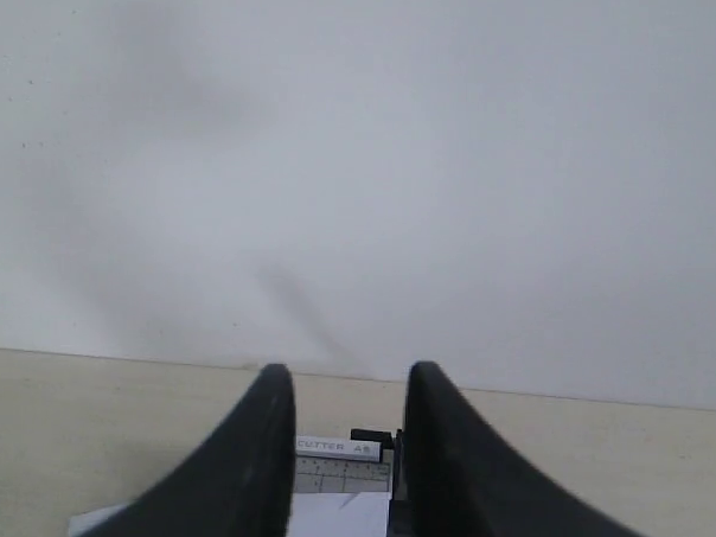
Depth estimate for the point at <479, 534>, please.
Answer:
Approximately 6.5 cm
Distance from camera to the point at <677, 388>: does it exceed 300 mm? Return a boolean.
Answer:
True
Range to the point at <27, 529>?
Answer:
Approximately 54.2 cm
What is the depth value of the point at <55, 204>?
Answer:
Approximately 62.3 cm
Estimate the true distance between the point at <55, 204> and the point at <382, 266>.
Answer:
Approximately 35.4 cm
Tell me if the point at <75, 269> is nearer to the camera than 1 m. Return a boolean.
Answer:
True
